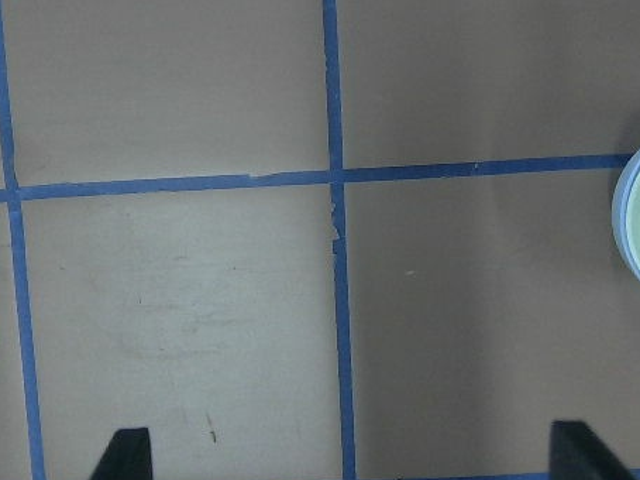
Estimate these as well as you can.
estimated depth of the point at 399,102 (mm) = 472
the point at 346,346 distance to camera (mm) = 500
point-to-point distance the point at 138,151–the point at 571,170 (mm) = 317
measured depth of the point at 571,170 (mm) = 481
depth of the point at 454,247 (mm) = 489
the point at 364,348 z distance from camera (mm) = 500
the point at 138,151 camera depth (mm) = 475
